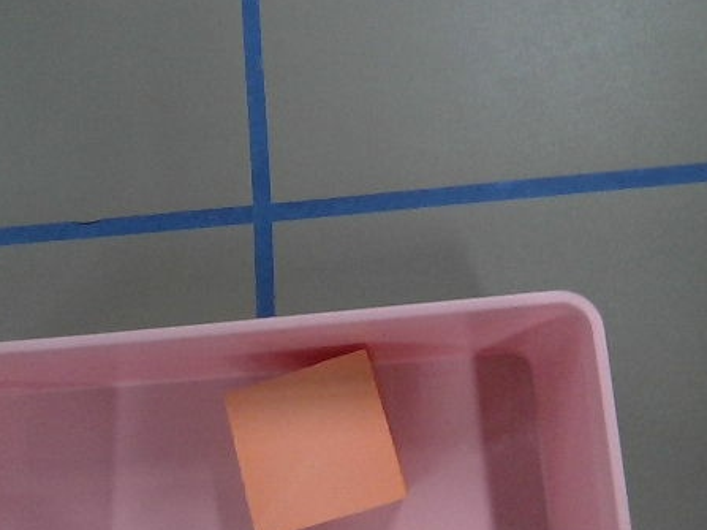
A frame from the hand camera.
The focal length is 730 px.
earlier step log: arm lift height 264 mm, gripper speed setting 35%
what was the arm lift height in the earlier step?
the arm lift height was 264 mm.
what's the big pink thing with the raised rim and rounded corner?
it looks like a pink bin or tray.
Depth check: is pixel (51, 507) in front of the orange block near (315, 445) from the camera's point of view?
no
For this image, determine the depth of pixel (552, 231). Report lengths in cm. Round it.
Approximately 37 cm.
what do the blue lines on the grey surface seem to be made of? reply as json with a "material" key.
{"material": "tape"}
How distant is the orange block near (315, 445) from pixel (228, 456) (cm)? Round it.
The distance is about 8 cm.
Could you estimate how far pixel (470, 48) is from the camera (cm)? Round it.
Approximately 39 cm.
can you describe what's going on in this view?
the camera is looking down at a grey surface marked with crossing strips of blue tape. part of a pink bin fills the lower part of the view, and an orange block sits inside it.
